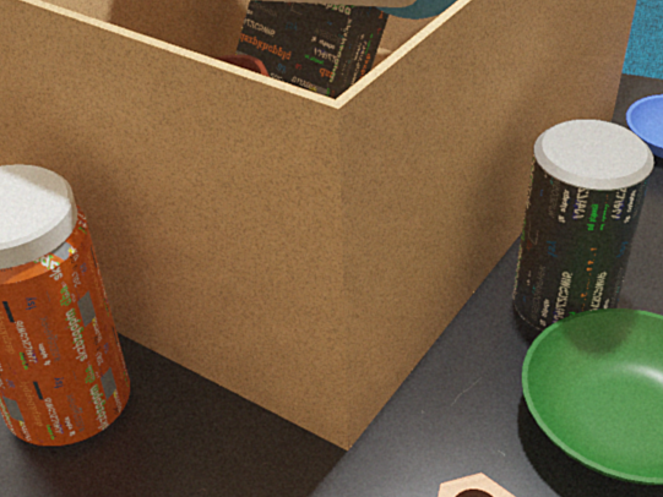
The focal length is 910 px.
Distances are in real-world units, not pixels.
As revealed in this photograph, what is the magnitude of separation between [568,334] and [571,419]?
53mm

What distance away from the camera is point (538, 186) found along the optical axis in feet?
1.67

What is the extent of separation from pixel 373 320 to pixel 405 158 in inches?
3.48

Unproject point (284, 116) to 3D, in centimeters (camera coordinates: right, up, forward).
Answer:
(-1.9, 5.4, 38.1)

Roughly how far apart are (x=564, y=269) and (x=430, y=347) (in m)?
0.10

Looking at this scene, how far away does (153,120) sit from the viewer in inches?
17.06

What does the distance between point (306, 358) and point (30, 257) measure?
5.68 inches

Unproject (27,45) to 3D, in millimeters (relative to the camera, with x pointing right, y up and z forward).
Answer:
(-148, 99, 457)

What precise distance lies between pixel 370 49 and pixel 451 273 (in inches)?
9.44

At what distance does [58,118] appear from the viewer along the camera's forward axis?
18.84 inches

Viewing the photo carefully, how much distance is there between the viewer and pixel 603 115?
2.375 feet

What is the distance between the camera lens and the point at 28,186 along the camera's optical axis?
451 mm

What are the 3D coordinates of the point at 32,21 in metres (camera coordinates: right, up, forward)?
(-0.141, 0.108, 0.444)

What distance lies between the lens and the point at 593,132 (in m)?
0.52

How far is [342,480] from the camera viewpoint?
488 millimetres

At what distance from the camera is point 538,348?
52.2cm

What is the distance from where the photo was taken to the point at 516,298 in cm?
57.5
